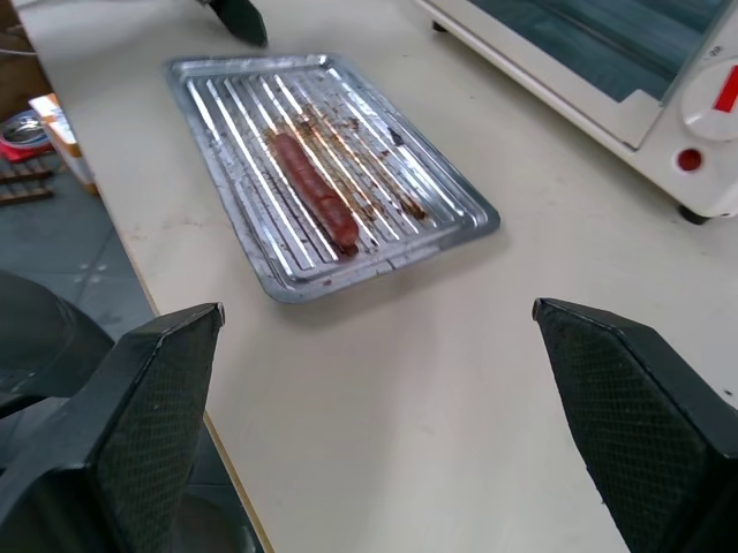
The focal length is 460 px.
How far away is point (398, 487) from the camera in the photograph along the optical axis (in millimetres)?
186

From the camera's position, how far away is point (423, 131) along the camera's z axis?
0.349 m

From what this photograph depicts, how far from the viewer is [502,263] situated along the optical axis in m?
0.268

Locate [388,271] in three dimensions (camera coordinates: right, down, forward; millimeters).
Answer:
(13, -2, 244)

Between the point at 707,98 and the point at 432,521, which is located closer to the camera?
the point at 432,521

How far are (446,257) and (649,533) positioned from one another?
210 mm

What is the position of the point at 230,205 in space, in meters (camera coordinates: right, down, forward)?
(-0.074, -0.039, 0.252)

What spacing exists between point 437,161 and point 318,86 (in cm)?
11.6

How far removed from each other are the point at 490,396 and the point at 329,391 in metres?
0.075

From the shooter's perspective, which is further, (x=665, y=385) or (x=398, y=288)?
(x=398, y=288)

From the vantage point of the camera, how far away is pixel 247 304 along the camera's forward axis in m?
0.237

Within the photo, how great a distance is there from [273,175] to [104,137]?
5.00 inches

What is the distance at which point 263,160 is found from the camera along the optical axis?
0.289 meters

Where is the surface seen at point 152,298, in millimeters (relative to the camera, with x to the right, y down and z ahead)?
(-106, 12, 227)

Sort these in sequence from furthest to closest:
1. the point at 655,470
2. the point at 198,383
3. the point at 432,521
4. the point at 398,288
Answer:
the point at 398,288, the point at 432,521, the point at 198,383, the point at 655,470

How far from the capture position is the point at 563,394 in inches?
3.63

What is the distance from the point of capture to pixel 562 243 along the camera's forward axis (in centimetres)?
28.2

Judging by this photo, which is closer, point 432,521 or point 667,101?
point 432,521

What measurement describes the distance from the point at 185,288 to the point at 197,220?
51 millimetres

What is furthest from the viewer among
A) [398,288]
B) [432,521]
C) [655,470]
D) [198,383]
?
[398,288]

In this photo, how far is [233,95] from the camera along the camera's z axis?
33.0cm

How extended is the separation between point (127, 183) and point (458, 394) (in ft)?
0.763

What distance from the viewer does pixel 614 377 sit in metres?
0.074
